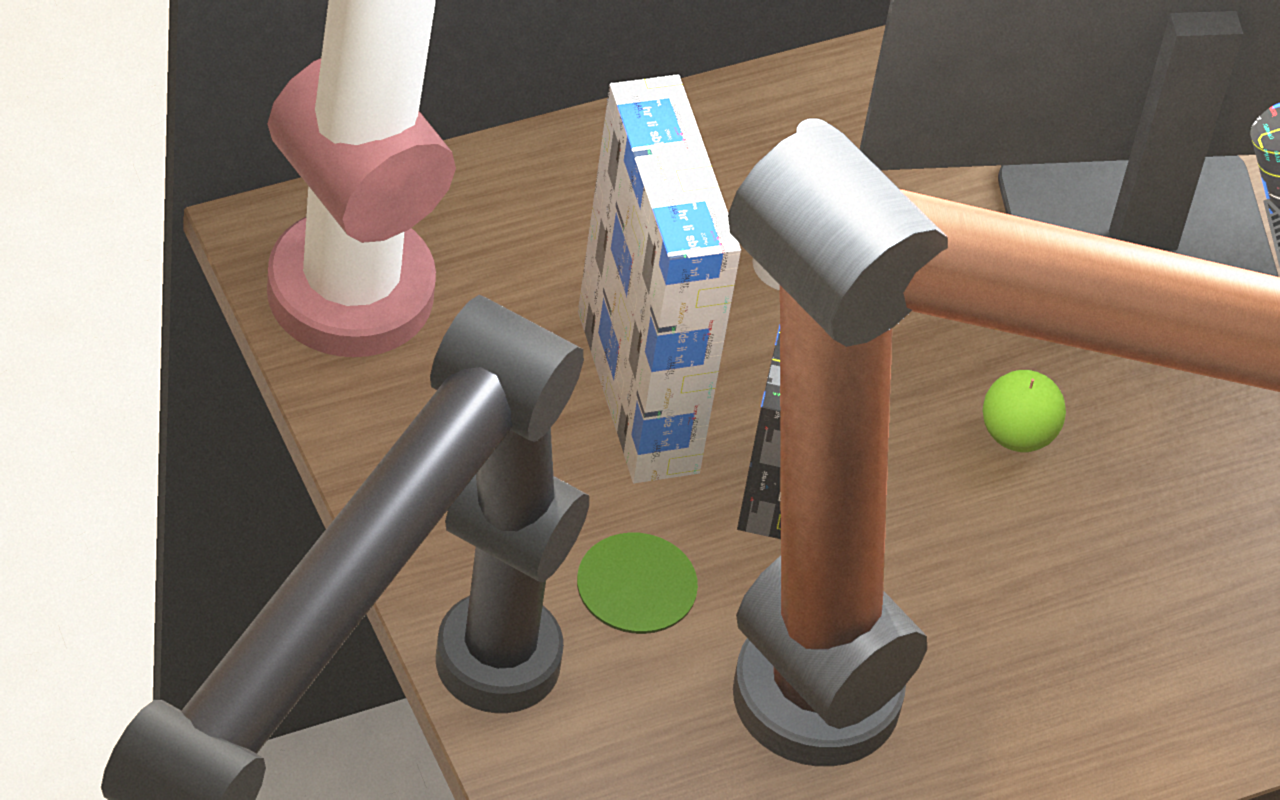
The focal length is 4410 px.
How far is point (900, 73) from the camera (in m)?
3.547
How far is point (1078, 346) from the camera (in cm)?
298.1
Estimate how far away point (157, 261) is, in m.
4.734
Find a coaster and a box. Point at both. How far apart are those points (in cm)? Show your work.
Coaster: pixel (637, 583), depth ≈ 347.4 cm
Box: pixel (657, 278), depth ≈ 336.4 cm
Gap across the image ≈ 23.8 cm
Depth gap = 347.4 − 336.4 = 11.0 cm
Distance = √(gap across the image² + depth gap²) = √(23.8² + 11.0²) = 26.2 cm
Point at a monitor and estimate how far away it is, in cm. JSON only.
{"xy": [1089, 112], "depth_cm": 361.9}
